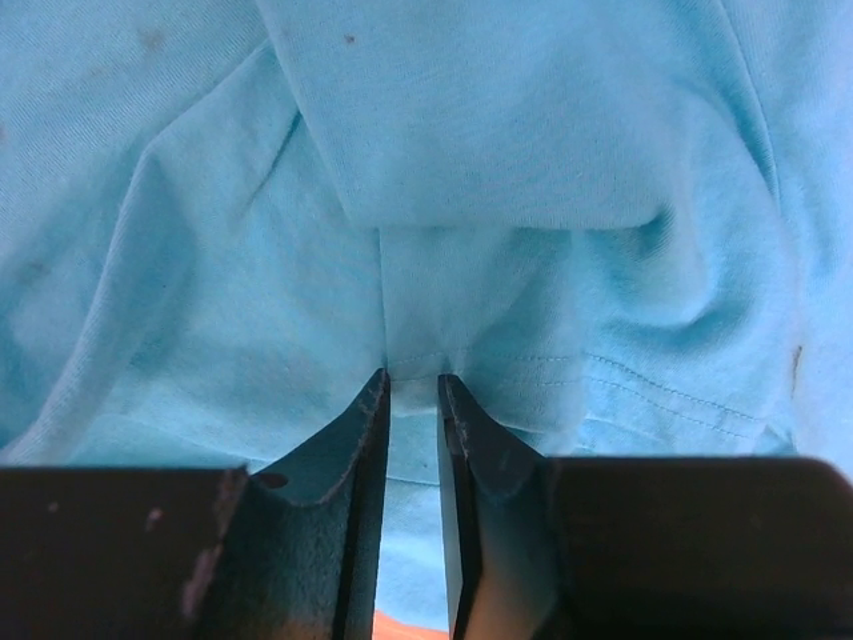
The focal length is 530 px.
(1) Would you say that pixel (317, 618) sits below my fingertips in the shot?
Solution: yes
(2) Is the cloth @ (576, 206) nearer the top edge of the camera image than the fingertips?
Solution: yes
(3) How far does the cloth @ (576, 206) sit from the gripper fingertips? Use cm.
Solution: 6.5
